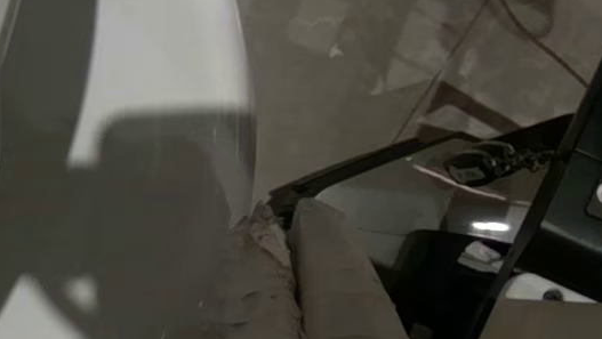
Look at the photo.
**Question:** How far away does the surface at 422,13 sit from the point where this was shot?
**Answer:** 35 inches.

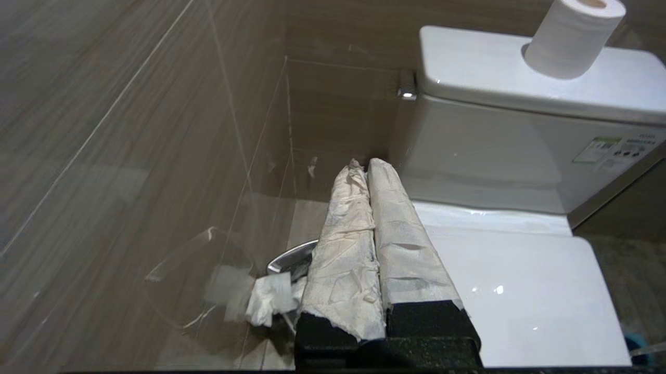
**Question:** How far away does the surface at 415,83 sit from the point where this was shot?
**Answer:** 22 inches.

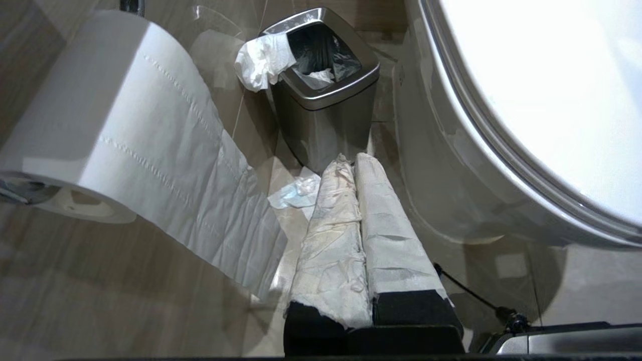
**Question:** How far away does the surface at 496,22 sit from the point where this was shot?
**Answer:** 15 inches.

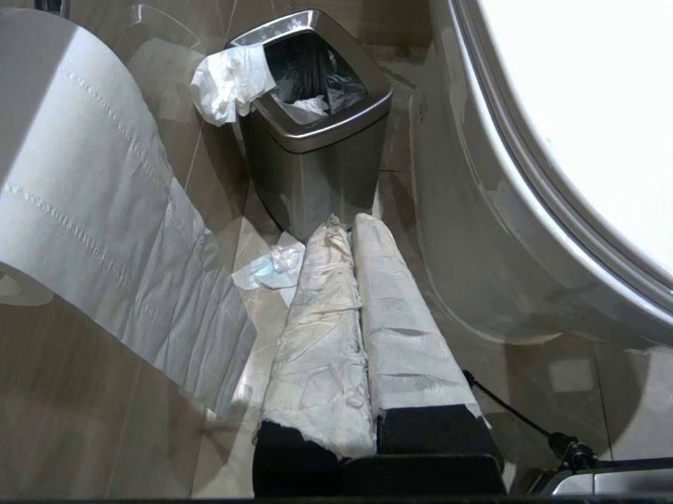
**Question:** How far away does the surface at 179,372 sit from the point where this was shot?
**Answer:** 11 inches.

